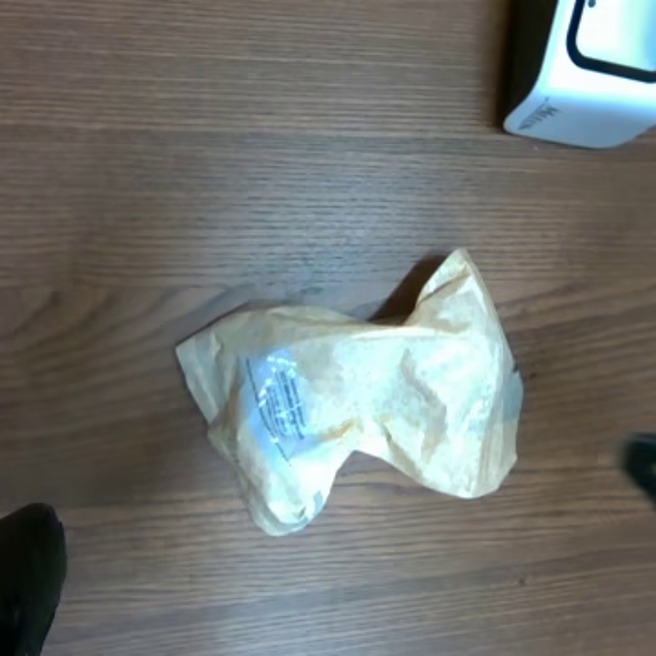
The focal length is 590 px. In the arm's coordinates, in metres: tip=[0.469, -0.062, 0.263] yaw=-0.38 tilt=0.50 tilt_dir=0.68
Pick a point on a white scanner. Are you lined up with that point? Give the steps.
White scanner: pixel (596, 48)
Where the gripper would land: (254, 380)
Offset right in the image ≈ 0.182 m
Offset up in the image ≈ 0.184 m
Image right, in the arm's axes = (cos(yaw), sin(yaw)) = (cos(-0.38), sin(-0.38)) = (0.929, -0.371)
Image up, in the arm's axes = (-sin(yaw), cos(yaw)) = (0.371, 0.929)
Move = offset right * image right + offset up * image up = 0.182 * (0.929, -0.371) + 0.184 * (0.371, 0.929) = (0.237, 0.103) m
New position = tip + move = (0.469, -0.062) + (0.237, 0.103) = (0.706, 0.041) m
Length of the move = sqrt(0.237^2 + 0.103^2) = 0.258 m
Lined up (within 0.02 m)? 0.258 >= 0.02, so no
